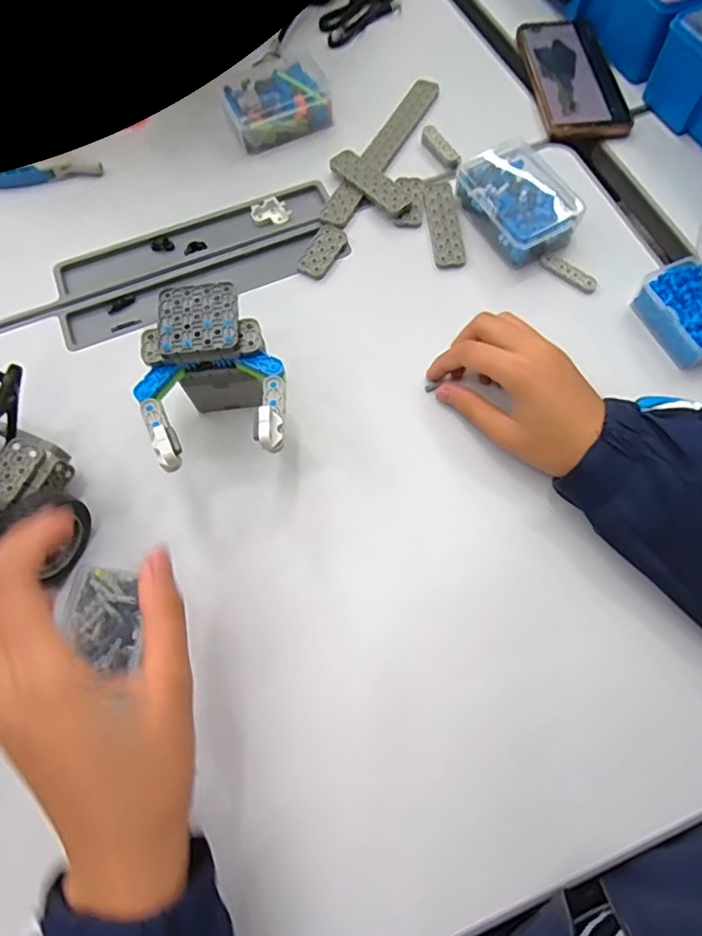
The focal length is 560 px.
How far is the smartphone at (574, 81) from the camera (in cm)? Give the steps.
Opposite edges: (554, 21), (594, 140)
Physical size across the view ≈ 12.0 cm
Size in pixels = sqrt((594 - 554)^2 + (140 - 21)^2) = 126 px
Depth = focal length * physical size / size in pixels = 560 * 12.0 / 126 = 53.3 cm
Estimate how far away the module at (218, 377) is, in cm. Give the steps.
Opposite edges: (173, 287), (173, 472)
Physical size across the view ≈ 12.4 cm
Size in pixels = 472 - 287 = 185 px
Depth = focal length * physical size / size in pixels = 560 * 12.4 / 185 = 37.5 cm
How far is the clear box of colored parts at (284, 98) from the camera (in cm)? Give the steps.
Opposite edges: (227, 116), (325, 79)
Physical size across the view ≈ 9.7 cm
Size in pixels = sqrt((325 - 227)^2 + (116 - 79)^2) = 105 px
Depth = focal length * physical size / size in pixels = 560 * 9.7 / 105 = 51.7 cm
